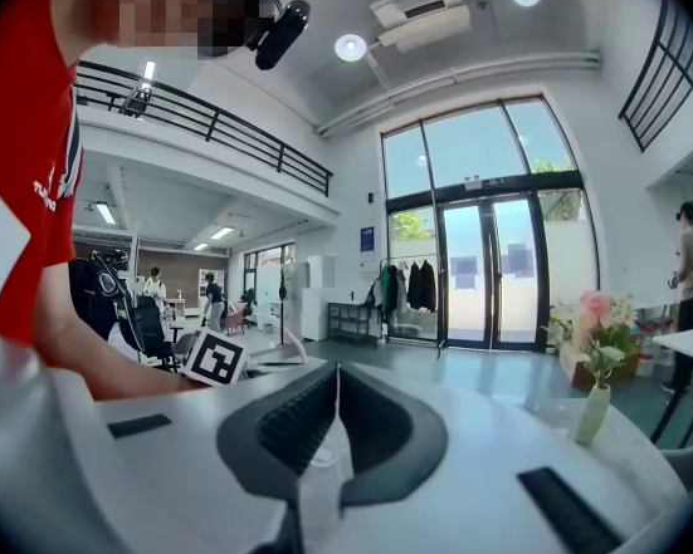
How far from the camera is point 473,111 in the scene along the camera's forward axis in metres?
2.584

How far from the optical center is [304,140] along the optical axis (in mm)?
3618

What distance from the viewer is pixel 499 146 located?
2.410 metres

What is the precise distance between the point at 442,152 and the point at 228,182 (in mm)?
3776

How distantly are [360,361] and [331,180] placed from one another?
151.14 inches

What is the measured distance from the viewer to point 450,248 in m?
3.000

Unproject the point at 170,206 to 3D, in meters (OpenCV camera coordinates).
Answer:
(-3.523, -1.380, 2.793)

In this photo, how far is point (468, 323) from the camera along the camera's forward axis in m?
2.837

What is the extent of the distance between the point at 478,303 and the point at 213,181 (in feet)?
14.449

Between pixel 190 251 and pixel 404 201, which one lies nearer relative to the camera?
pixel 404 201

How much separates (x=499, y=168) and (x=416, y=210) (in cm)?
167.7

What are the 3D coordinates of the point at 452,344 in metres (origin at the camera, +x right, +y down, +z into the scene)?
(1.809, 1.174, 2.950)

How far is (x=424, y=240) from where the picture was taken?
323.4 centimetres

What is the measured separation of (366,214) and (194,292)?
6.073 metres

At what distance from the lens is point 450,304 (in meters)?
2.998

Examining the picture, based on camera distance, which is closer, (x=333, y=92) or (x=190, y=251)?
(x=333, y=92)

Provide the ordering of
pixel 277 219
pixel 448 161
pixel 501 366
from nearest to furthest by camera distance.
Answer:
pixel 501 366 < pixel 448 161 < pixel 277 219

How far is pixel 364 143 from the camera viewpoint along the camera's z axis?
363.6 cm

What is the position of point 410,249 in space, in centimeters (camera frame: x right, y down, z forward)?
(117.9, -50.1, 336.3)

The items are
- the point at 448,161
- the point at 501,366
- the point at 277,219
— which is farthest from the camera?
the point at 277,219

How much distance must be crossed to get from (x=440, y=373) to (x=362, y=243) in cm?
253.4

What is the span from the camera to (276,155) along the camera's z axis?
3.074 meters

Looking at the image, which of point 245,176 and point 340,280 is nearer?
point 245,176
